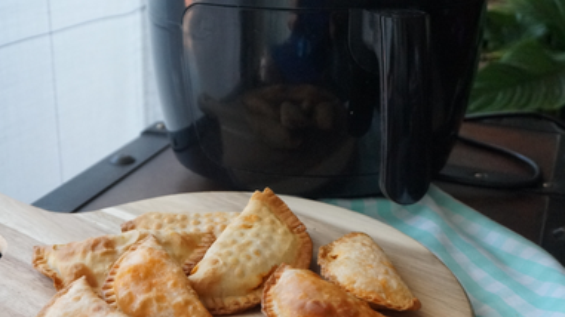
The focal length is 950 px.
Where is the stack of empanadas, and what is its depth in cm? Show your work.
Pixel: (212, 283)
Opposite edges: (55, 295), (417, 301)
Size in pixels = sqrt((417 - 55)^2 + (301 - 295)^2) = 362 px
True size ≈ 23.8 cm
Depth = focal length * true size / size in pixels = 950 * 23.8 / 362 = 62.5 cm
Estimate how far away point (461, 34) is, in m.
0.742
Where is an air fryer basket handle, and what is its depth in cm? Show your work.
Pixel: (405, 104)
Opposite edges: (402, 11), (407, 203)
Size in pixels = sqrt((407 - 402)^2 + (203 - 11)^2) = 192 px
True size ≈ 13.9 cm
Depth = focal length * true size / size in pixels = 950 * 13.9 / 192 = 68.8 cm
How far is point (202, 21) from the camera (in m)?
0.737
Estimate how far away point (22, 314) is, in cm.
63.2
